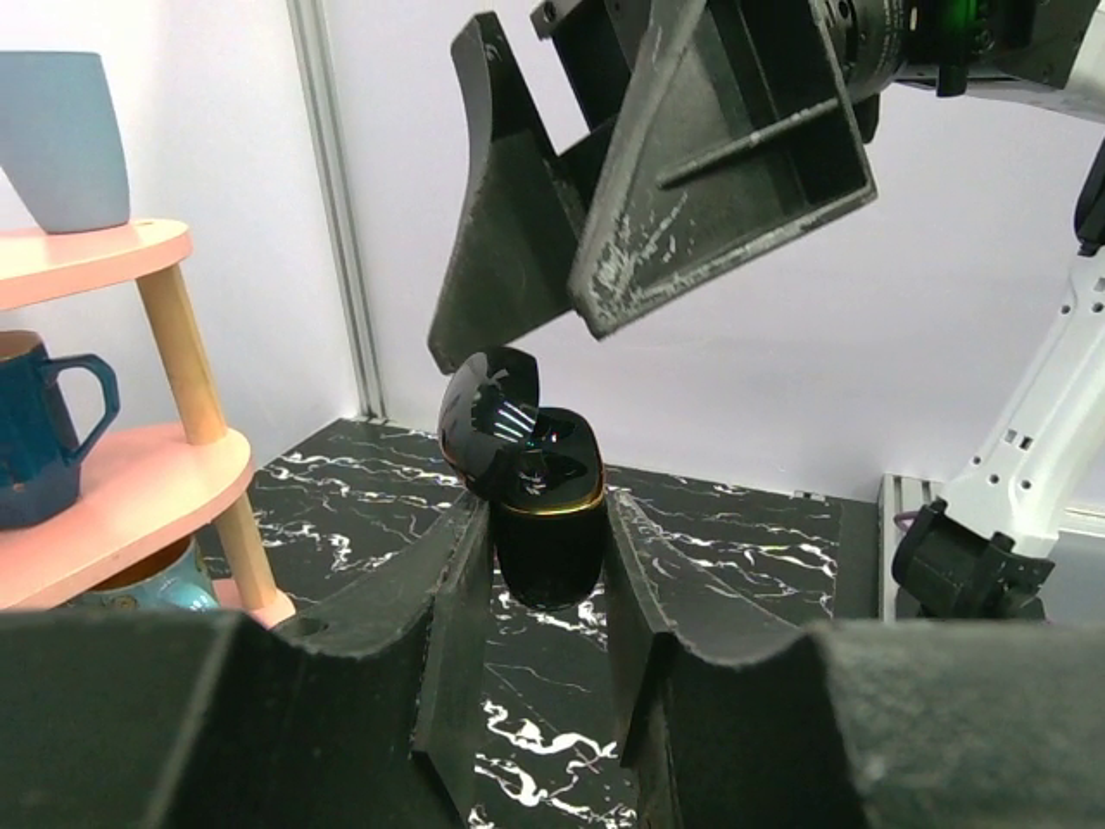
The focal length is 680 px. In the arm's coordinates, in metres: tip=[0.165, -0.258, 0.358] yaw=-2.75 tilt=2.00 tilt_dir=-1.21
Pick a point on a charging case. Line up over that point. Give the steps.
Charging case: pixel (541, 494)
Going straight down, the gripper lands at: (546, 508)
Gap right in the picture ≈ 0.000 m
Gap up in the picture ≈ -0.017 m (measured in the arm's xy plane; from this camera angle, the point appears above the landing spot)
Picture right, in the arm's axes = (cos(yaw), sin(yaw)) = (cos(-2.75), sin(-2.75)) = (-0.924, -0.382)
Picture up, in the arm's axes = (-sin(yaw), cos(yaw)) = (0.382, -0.924)
Move = gap right × picture right + gap up × picture up = 0.000 × (-0.924, -0.382) + (-0.017) × (0.382, -0.924) = (-0.006, 0.016) m
New position = tip + move = (0.165, -0.258) + (-0.006, 0.016) = (0.159, -0.242) m
Length of the move = √((-0.006)² + 0.016²) = 0.017 m
Lined up already (within 0.02 m)? 0.017 < 0.02, so yes
